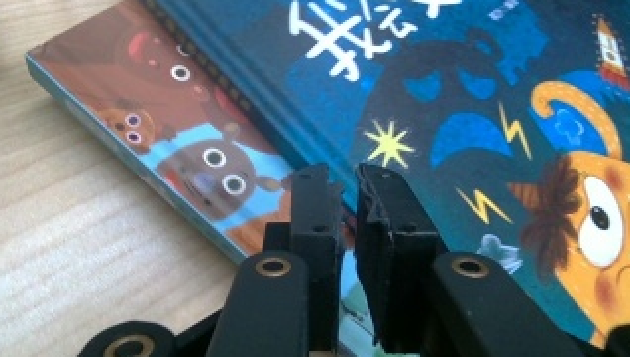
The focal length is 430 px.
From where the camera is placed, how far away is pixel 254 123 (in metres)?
0.130

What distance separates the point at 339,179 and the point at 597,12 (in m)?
0.180

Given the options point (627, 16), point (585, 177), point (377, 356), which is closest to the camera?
point (377, 356)

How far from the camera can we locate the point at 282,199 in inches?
4.85

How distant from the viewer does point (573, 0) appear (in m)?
0.209

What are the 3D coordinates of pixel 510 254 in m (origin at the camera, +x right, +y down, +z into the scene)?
(0.056, 0.022, 0.125)

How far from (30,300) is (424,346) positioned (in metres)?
0.101

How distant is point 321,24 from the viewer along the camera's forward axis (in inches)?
5.76

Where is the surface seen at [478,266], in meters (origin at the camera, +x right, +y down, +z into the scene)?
(0.027, 0.015, 0.072)

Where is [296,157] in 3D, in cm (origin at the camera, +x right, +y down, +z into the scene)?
(-0.5, -0.6, 12.2)

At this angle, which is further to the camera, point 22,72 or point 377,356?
point 22,72

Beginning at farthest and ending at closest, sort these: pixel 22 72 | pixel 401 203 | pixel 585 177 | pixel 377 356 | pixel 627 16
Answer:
pixel 627 16 > pixel 585 177 > pixel 22 72 > pixel 377 356 > pixel 401 203

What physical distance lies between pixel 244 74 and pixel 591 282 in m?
0.124

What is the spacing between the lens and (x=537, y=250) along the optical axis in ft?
0.428

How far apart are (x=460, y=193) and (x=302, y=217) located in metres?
0.067

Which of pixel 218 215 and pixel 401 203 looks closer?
pixel 401 203

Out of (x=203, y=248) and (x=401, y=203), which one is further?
(x=203, y=248)

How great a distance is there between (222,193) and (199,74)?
0.040 meters

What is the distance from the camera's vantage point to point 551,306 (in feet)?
0.398

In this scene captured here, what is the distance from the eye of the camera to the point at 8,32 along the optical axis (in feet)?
0.455

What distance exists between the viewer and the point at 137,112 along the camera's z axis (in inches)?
4.72

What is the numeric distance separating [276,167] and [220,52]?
0.039 metres

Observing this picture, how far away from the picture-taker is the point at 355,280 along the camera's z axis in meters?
0.107
